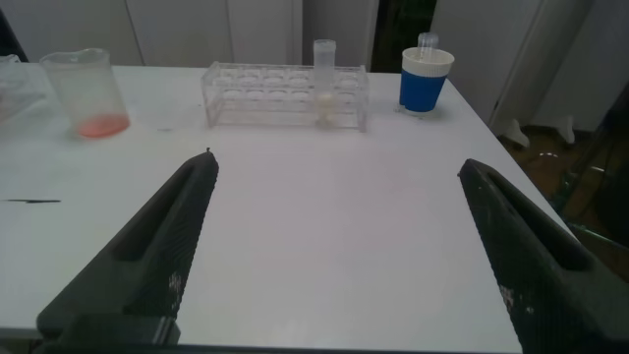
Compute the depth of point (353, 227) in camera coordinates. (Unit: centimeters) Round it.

34

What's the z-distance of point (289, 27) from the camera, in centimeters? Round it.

104

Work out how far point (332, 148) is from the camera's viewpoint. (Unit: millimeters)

446

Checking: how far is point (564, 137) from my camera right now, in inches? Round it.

69

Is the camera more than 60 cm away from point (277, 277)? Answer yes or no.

No.

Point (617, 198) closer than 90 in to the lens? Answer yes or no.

Yes.

